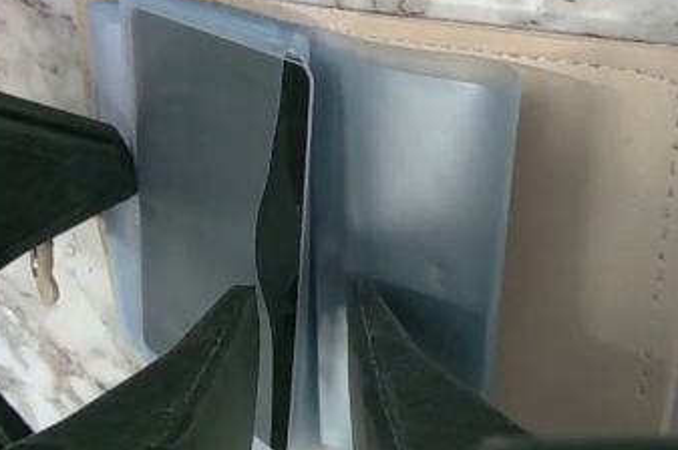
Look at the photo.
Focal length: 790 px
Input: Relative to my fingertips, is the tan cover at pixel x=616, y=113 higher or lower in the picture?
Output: Higher
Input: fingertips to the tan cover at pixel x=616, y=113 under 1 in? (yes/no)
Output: No
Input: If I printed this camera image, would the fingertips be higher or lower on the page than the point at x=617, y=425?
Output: Higher
